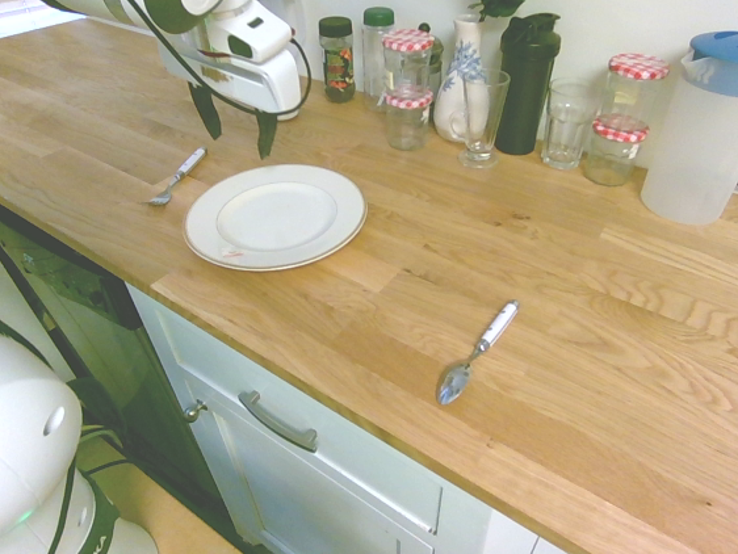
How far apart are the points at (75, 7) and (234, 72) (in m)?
0.178
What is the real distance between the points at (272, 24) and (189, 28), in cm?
12.1
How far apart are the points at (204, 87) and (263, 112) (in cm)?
9.9
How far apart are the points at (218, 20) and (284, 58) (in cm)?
8.1
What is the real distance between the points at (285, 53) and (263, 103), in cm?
6.9
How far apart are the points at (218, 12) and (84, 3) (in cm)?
13.0
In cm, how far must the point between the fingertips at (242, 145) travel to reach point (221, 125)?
4.3
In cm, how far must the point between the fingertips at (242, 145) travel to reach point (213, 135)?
4.4
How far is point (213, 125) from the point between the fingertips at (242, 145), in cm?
4.7
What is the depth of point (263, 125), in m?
0.688
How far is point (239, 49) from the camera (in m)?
0.585
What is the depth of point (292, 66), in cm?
62.4
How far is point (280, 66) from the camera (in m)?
0.608
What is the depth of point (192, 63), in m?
0.661
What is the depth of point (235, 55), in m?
0.601
